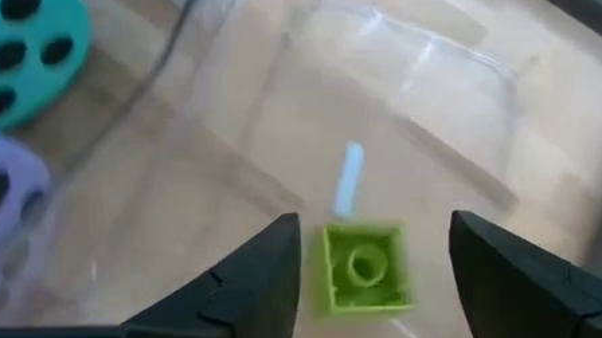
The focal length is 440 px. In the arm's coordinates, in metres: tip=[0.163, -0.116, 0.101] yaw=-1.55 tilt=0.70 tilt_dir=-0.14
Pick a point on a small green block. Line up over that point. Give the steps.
Small green block: pixel (366, 267)
Going straight down, the gripper lands at: (338, 271)
Error right in the image ≈ 0.013 m
Error up in the image ≈ 0.002 m
Image right, in the arm's axes = (cos(yaw), sin(yaw)) = (cos(-1.55), sin(-1.55)) = (0.021, -1.000)
Image up, in the arm's axes = (-sin(yaw), cos(yaw)) = (1.000, 0.021)
Move = error right * image right + error up * image up = 0.013 * (0.021, -1.000) + 0.002 * (1.000, 0.021) = (0.002, -0.013) m
New position = tip + move = (0.163, -0.116) + (0.002, -0.013) = (0.165, -0.129) m
Distance to move = sqrt(0.002^2 + (-0.013)^2) = 0.013 m
Lined up before moving (within 0.02 m)? 0.013 < 0.02, so yes
